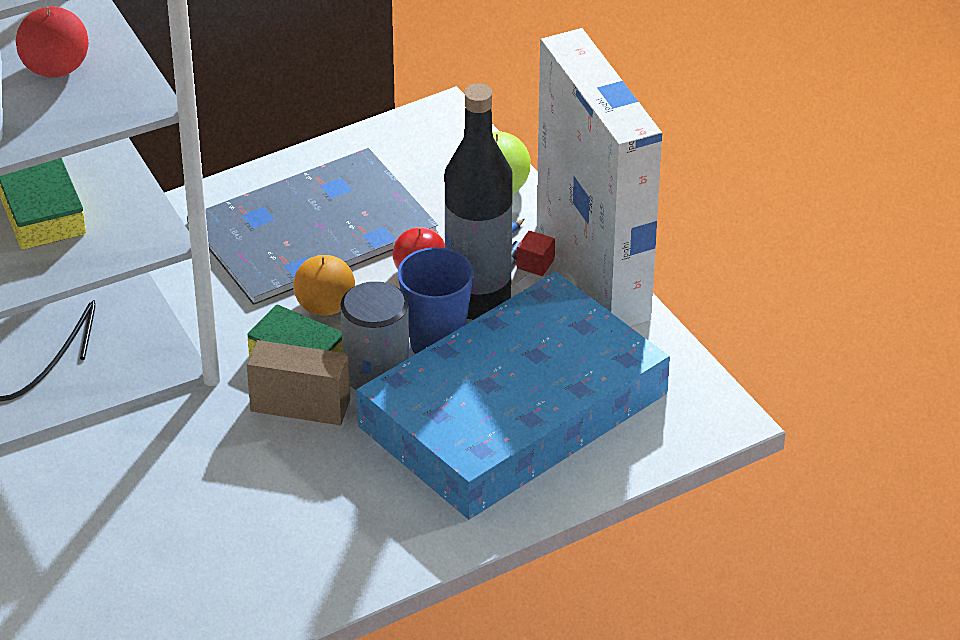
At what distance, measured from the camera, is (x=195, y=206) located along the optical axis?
2.879 metres

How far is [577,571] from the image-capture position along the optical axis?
12.589ft

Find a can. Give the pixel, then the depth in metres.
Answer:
(374, 330), 2.978 metres

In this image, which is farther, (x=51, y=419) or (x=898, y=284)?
(x=898, y=284)

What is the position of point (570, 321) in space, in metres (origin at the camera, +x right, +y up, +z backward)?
(0.101, -0.002, -3.051)

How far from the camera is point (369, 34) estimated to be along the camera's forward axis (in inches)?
141.15

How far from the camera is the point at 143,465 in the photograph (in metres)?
2.968

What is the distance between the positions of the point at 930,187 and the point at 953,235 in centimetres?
12.1

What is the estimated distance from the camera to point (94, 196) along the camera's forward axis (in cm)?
299.5

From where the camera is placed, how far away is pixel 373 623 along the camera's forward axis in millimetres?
2824

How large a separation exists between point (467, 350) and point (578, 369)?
12.5 cm

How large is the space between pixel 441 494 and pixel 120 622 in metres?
0.371

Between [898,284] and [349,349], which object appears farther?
[898,284]

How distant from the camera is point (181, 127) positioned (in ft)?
9.220

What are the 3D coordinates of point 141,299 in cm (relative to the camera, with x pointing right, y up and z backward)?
(-38.9, 2.4, -314.9)

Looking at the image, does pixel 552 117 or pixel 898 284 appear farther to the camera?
pixel 898 284

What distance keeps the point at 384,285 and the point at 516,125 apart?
5.194 feet

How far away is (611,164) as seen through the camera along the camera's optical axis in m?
2.972

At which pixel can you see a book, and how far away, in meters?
[311, 222], 3.244 meters
